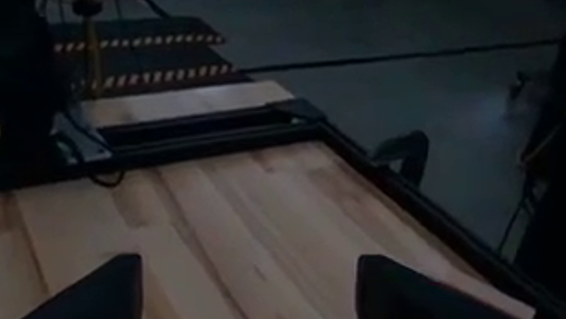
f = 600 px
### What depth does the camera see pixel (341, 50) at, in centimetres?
372.2 centimetres, roughly.

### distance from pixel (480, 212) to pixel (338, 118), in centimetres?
81.7 centimetres

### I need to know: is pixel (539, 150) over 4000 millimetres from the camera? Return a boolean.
false

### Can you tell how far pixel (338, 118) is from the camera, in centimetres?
290.2 centimetres or so.

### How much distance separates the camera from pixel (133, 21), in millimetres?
Depth: 3629 millimetres.

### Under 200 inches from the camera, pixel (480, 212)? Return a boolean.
true

